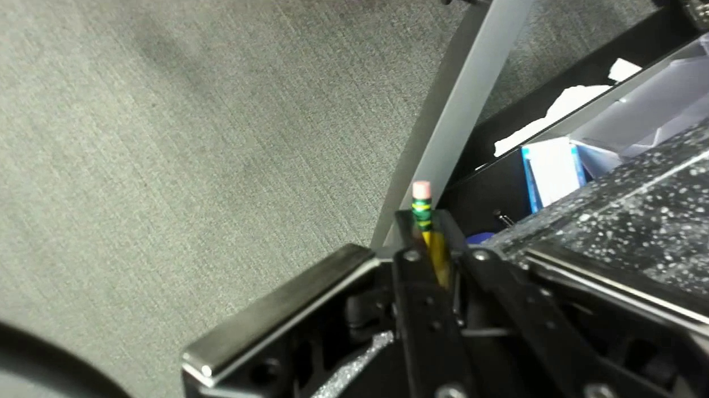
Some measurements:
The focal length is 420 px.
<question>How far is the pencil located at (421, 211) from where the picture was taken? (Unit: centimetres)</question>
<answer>Approximately 16.1 cm.</answer>
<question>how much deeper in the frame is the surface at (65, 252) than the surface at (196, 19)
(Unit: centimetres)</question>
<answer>Approximately 23.5 cm.</answer>
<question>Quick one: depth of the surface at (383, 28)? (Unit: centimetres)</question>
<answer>Approximately 100.4 cm.</answer>
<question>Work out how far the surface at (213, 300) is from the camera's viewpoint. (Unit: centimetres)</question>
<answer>Approximately 125.1 cm.</answer>
